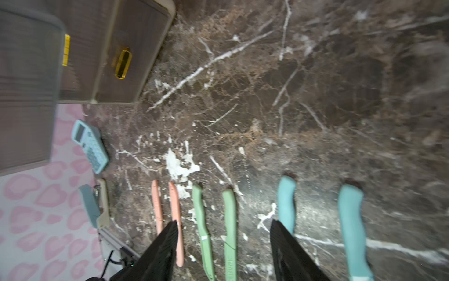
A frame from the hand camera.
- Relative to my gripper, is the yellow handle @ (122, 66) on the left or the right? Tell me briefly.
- For the yellow handle @ (122, 66), it's left.
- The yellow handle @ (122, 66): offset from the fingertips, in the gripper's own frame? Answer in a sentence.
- It's 0.171 m to the left, 0.074 m up and 0.223 m forward in the gripper's frame.
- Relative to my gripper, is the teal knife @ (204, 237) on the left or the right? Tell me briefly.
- For the teal knife @ (204, 237), it's left.
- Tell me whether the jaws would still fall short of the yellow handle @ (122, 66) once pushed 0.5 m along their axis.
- No.
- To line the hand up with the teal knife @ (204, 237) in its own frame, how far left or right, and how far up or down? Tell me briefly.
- Go 0.033 m to the left and 0.178 m down.
